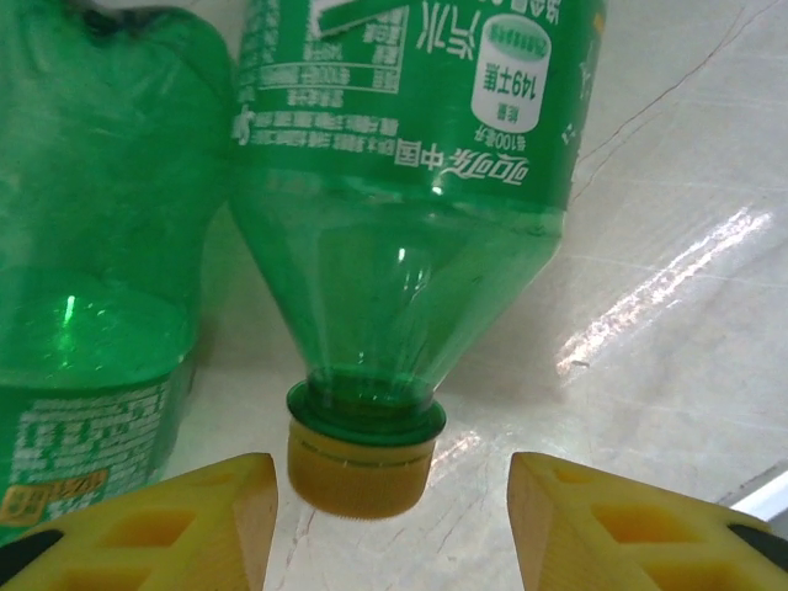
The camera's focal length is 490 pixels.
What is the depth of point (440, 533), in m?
0.137
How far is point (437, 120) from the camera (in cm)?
6.2
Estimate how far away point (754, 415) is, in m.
0.121
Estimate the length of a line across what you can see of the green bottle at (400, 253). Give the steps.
Real size ≈ 5.0 cm
Endpoints: (247, 244), (546, 262)
Size in the image = √((546 − 247)² + (262 − 244)²) = 300 px
